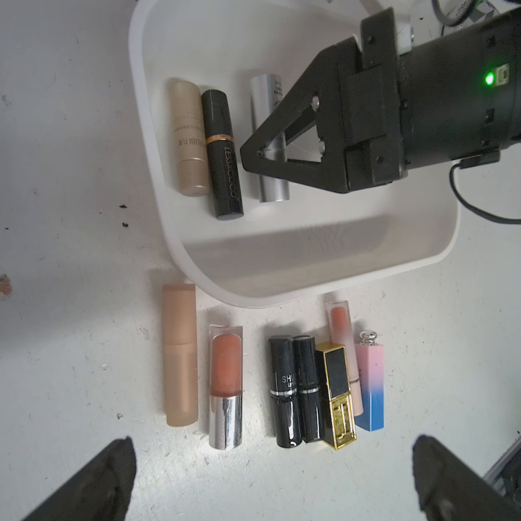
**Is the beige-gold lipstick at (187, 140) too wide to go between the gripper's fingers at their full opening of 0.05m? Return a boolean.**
false

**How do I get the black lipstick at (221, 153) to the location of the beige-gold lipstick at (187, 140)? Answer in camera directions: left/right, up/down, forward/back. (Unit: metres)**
0.023m to the left, 0.007m up, 0.004m back

